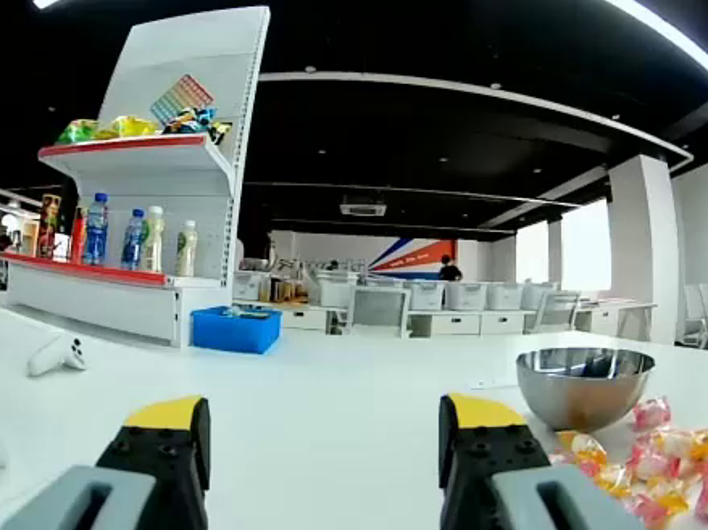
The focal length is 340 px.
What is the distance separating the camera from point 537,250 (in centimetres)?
536.5

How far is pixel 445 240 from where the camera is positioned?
6.12 m

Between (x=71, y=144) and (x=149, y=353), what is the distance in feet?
2.40

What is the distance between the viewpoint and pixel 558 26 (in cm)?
182.2

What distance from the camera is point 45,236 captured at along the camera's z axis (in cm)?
74.6

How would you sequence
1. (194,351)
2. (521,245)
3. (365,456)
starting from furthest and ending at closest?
(521,245) > (194,351) > (365,456)

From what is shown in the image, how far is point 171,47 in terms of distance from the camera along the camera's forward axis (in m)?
1.08

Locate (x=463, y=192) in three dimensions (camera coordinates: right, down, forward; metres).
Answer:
(1.725, -1.099, 5.032)

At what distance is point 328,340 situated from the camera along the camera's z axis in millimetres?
1059

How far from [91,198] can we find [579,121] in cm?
421.6

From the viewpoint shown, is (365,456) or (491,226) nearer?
(365,456)

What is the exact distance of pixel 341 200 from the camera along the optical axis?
553.0 centimetres

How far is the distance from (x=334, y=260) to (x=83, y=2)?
5.24 metres

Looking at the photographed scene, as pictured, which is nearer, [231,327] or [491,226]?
[231,327]

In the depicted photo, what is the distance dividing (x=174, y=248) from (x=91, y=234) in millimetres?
300

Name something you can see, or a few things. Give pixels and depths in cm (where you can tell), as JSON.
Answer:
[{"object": "table", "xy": [324, 376], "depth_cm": 63.2}, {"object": "shiny steel bowl", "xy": [583, 384], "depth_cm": 27.5}, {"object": "blue box", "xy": [236, 329], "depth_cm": 76.1}, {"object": "white display shelf", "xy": [157, 202]}]

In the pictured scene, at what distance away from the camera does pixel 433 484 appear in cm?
25.7

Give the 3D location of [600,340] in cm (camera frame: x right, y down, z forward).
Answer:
(84.9, 27.5, 92.0)
